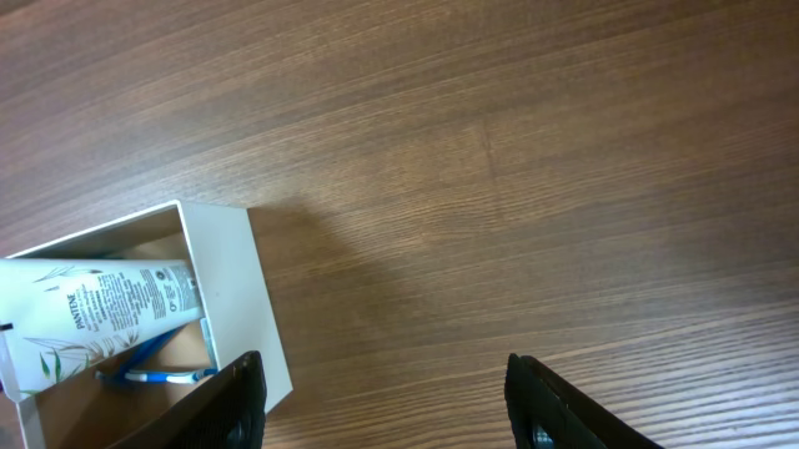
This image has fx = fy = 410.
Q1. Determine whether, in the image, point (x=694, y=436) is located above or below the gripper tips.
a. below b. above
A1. a

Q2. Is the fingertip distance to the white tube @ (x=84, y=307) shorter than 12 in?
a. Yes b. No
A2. a

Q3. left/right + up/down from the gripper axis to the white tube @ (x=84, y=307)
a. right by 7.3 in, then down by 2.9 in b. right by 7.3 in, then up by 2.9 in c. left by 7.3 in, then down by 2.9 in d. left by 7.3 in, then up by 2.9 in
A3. c

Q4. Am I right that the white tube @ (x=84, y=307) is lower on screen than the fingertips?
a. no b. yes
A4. a

